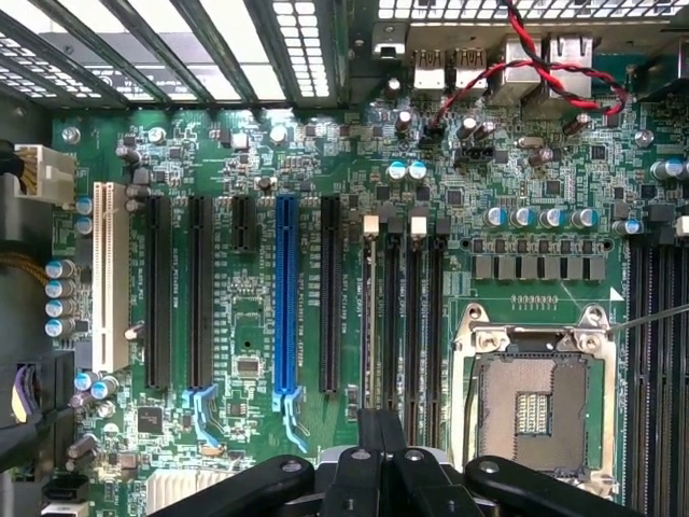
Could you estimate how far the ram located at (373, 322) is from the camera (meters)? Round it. 0.20
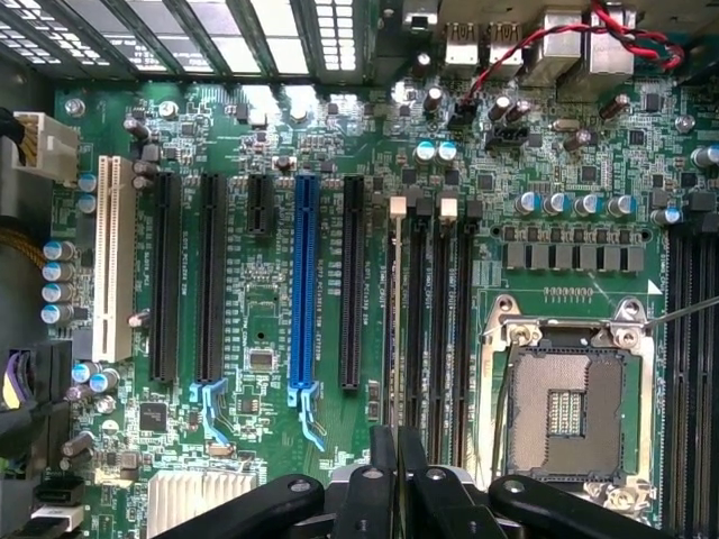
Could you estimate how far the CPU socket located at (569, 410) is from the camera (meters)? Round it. 0.19
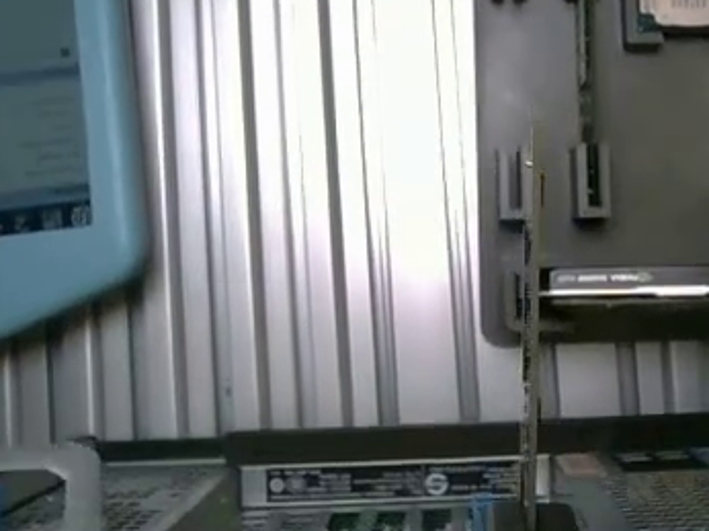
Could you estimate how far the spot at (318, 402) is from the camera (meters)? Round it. 0.40
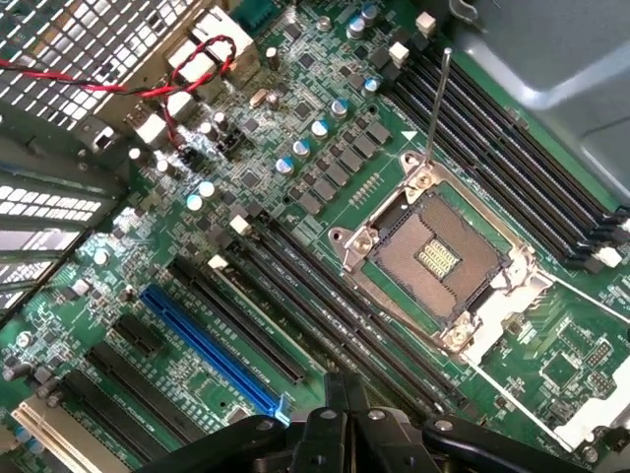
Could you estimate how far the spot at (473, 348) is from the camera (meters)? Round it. 0.20
